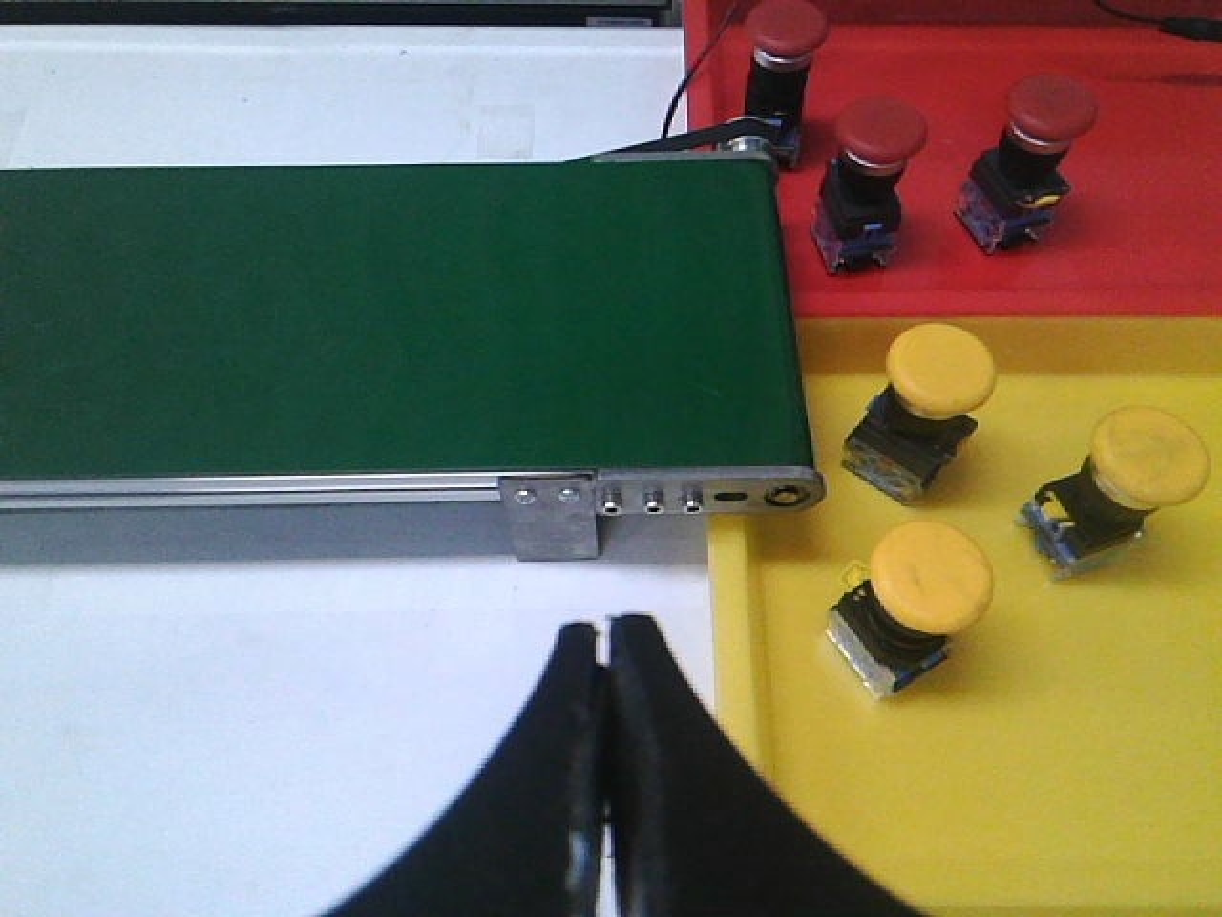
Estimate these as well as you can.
Could you tell me how far apart the red button @ [1054, 109] and the yellow tray @ [1041, 778] really are?
27.0 centimeters.
How far are the red tray @ [1131, 247] and the yellow button @ [930, 574] from each other?
26.2 centimeters.
Guess how far the red tray @ [1131, 247] is from the lens.
46.2 centimeters.
Is the breadth of the yellow button @ [930, 574] smaller than 2 centimeters? Answer yes or no.
No.
